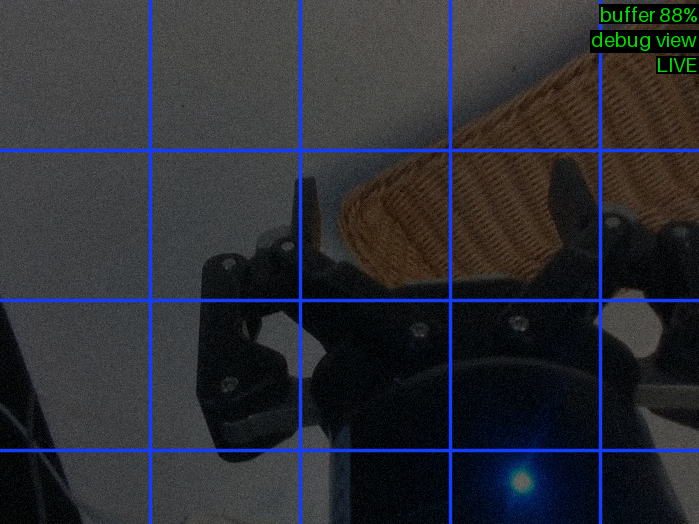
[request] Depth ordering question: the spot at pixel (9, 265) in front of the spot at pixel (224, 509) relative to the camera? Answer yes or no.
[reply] yes
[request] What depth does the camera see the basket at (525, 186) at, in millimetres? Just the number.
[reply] 525
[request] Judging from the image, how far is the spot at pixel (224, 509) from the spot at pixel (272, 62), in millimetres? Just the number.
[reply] 542
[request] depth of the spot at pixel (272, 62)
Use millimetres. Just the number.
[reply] 473
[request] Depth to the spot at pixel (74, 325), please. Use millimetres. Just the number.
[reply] 619
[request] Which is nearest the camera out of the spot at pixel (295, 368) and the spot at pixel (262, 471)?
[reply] spot at pixel (295, 368)
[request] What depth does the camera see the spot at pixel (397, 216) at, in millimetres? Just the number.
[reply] 537
